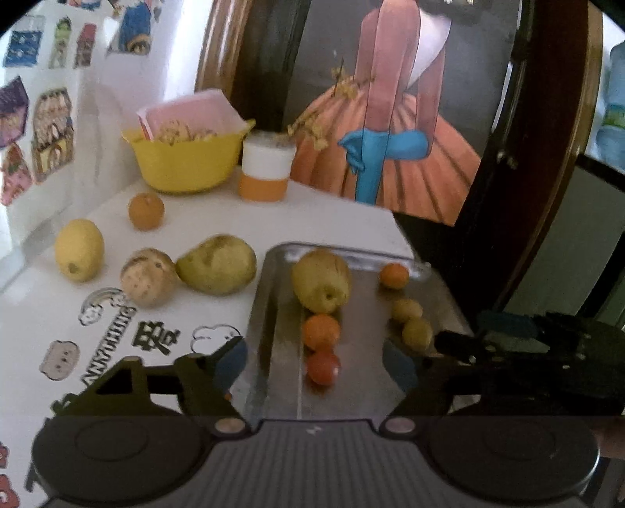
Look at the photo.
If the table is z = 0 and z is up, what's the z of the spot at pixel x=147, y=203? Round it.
It's 0.03 metres up.
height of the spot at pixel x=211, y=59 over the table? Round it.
Its height is 0.23 metres.
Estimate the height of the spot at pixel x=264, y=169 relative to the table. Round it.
Its height is 0.06 metres.
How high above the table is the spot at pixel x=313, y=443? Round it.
Its height is 0.12 metres.
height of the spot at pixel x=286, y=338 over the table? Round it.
Its height is 0.00 metres.
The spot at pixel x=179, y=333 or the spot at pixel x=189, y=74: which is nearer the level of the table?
The spot at pixel x=179, y=333 is lower.
